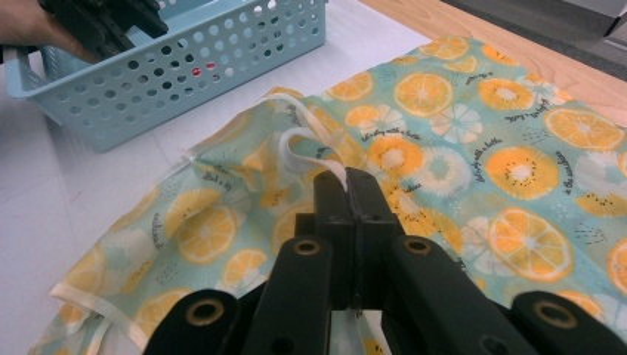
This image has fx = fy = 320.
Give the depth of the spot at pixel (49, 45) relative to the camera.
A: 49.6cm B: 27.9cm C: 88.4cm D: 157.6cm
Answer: B
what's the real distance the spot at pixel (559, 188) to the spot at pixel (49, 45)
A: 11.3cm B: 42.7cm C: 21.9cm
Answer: B
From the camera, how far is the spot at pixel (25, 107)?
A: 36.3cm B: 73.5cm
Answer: A
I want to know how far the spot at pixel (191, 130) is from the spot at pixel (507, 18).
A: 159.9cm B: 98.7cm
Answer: A
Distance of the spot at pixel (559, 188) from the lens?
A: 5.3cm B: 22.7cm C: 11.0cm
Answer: B
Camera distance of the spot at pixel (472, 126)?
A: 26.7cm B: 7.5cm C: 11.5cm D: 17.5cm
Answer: A
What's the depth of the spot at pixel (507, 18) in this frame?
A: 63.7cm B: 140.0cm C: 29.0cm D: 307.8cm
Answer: B
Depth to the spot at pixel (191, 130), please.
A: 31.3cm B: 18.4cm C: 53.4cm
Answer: A
